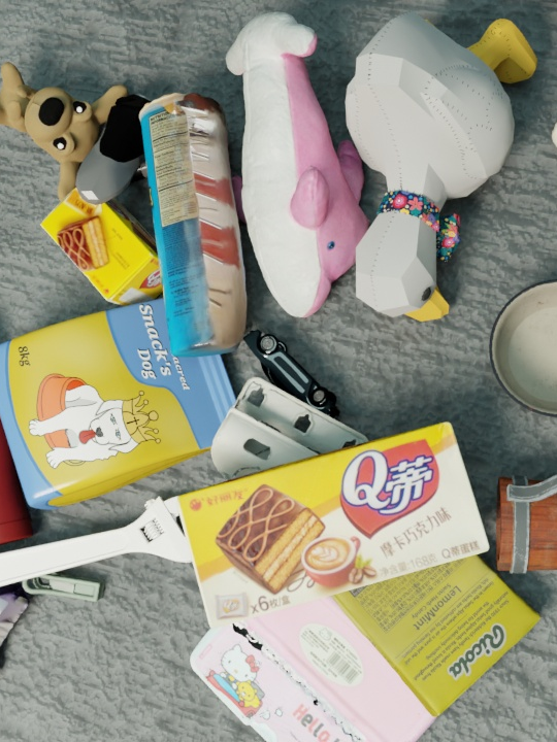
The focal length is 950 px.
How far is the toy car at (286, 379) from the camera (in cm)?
87.1
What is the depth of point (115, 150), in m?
0.861
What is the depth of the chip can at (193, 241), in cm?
85.7
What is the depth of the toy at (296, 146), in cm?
85.3
